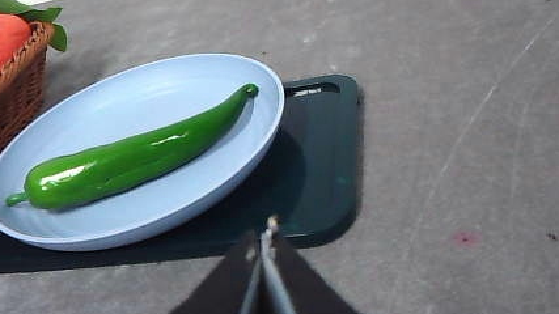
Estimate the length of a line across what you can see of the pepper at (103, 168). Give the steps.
Physical size ≈ 14.8 cm
Edges: (9, 205), (237, 117)
Size in pixels = √((237 - 9)² + (205 - 117)²) = 244 px
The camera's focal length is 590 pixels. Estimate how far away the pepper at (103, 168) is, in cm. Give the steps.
Depth = focal length × physical size / size in pixels = 590 × 14.8 / 244 = 35.8 cm
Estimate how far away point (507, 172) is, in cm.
30.3
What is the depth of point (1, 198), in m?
0.36
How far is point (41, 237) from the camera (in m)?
0.31
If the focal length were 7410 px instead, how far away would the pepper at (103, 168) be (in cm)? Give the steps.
Depth = focal length × physical size / size in pixels = 7410 × 14.8 / 244 = 449.5 cm
